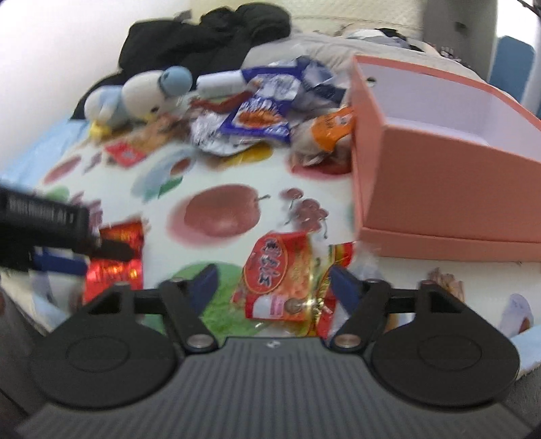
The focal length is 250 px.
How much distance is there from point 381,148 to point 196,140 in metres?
0.285

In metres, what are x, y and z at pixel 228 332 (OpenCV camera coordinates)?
(-0.033, 0.088, 0.163)

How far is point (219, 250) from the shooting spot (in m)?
0.222

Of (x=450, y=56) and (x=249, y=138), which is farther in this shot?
(x=450, y=56)

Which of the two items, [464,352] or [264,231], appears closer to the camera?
[464,352]

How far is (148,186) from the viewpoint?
0.303 meters

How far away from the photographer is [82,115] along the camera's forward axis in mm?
597

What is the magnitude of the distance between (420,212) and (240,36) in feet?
2.511

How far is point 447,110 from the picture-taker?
37.6cm

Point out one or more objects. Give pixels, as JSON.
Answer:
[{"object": "red-and-clear noodle-snack packet", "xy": [287, 274]}]

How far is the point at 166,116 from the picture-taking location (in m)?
0.449

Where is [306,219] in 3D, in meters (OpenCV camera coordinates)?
(0.032, 0.010, 0.247)

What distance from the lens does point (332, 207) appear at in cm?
25.8

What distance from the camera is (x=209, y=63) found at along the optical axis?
0.599 meters

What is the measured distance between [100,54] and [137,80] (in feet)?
4.679

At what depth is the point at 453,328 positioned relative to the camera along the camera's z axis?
0.051 meters

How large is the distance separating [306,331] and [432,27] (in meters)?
2.213

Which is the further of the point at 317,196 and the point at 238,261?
the point at 317,196
